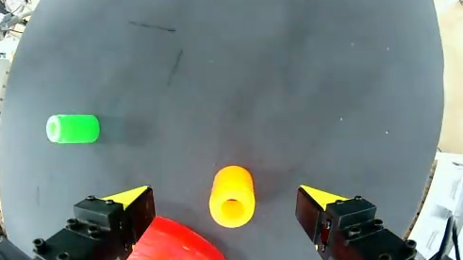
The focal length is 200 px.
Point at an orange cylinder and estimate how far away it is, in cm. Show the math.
Position in the image: (231, 197)
Edge pixels: (209, 197), (255, 197)
Size in the image = 255 - 209 = 46 px
Actual size ≈ 2.8 cm
Depth = focal length * actual size / size in the image = 200 * 2.8 / 46 = 12.2 cm
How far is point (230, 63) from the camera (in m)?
0.17
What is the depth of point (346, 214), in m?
0.07
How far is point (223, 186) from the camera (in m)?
0.12
